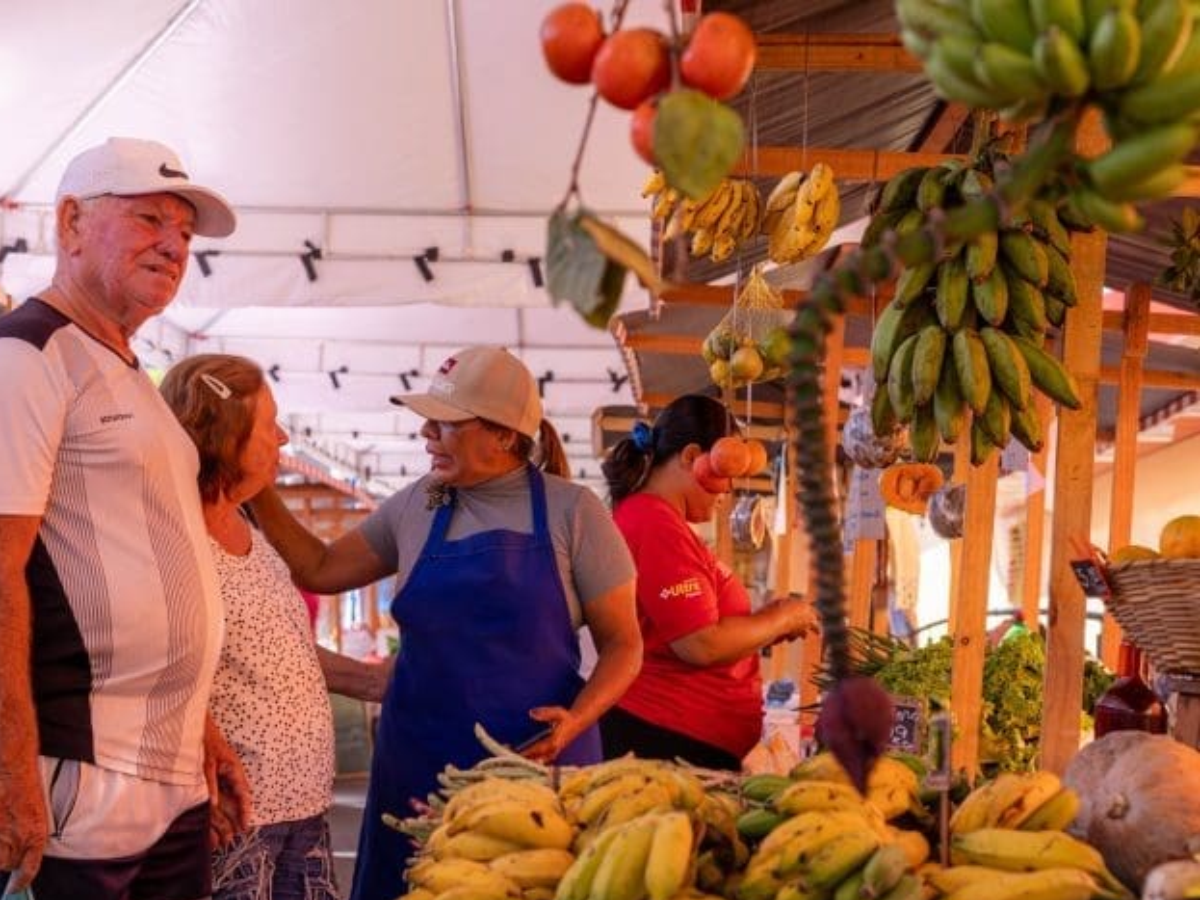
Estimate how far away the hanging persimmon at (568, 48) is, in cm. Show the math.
Opposite edges: (572, 0), (572, 85)
Physical size ≈ 8.4 cm
Size in pixels = 85 − 0 = 85 px
Focal length ≈ 1520 px
Depth = focal length × physical size ÷ size in pixels = 1520 × 8.4 ÷ 85 = 150.2 cm
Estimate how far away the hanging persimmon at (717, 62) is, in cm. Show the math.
Opposite edges: (737, 15), (702, 92)
Physical size ≈ 7.9 cm
Size in pixels = √((737 − 702)² + (92 − 15)²) = 85 px
Depth = focal length × physical size ÷ size in pixels = 1520 × 7.9 ÷ 85 = 141.3 cm
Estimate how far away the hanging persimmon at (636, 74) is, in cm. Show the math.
Opposite edges: (630, 28), (630, 110)
Physical size ≈ 7.9 cm
Size in pixels = 110 − 28 = 82 px
Depth = focal length × physical size ÷ size in pixels = 1520 × 7.9 ÷ 82 = 146.4 cm
